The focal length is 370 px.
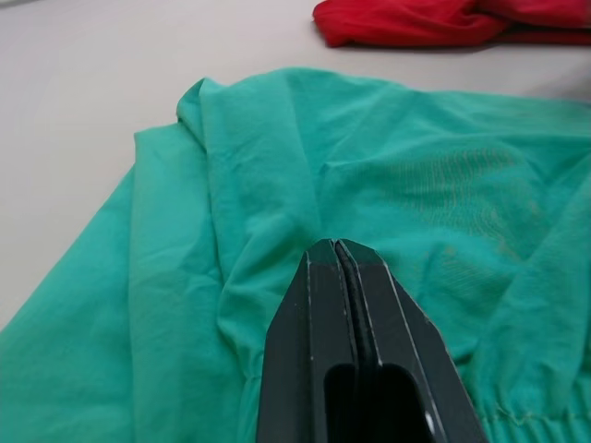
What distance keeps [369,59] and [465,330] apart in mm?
221

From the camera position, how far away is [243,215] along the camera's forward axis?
0.366 ft

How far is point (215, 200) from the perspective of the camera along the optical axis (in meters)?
0.117

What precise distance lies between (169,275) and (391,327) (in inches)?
2.42

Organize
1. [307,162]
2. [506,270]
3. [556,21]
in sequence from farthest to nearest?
1. [556,21]
2. [307,162]
3. [506,270]

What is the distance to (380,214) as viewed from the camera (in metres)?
0.114

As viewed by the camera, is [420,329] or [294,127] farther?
[294,127]

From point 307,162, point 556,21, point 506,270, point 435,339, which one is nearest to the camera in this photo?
point 435,339

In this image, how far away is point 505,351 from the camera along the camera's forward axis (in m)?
0.081

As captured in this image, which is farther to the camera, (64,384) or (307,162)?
(307,162)

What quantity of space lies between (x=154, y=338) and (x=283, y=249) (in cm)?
3.9

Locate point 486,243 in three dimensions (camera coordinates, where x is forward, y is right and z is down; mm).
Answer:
(102, 54, 6)

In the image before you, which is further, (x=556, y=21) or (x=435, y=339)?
(x=556, y=21)

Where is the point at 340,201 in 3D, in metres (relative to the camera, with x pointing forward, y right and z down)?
(0.119, 0.015, -0.006)

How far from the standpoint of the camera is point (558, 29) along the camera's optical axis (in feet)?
0.769

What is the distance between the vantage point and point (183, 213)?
118 mm

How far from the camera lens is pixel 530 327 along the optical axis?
0.082 meters

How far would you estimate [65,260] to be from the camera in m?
0.117

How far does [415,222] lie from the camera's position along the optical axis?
4.35 inches

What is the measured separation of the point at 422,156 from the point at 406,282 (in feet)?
0.170

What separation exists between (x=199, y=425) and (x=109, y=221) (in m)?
0.083

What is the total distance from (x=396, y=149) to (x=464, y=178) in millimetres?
26

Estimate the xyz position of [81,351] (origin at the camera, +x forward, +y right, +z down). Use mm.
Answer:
(90, -53, 33)
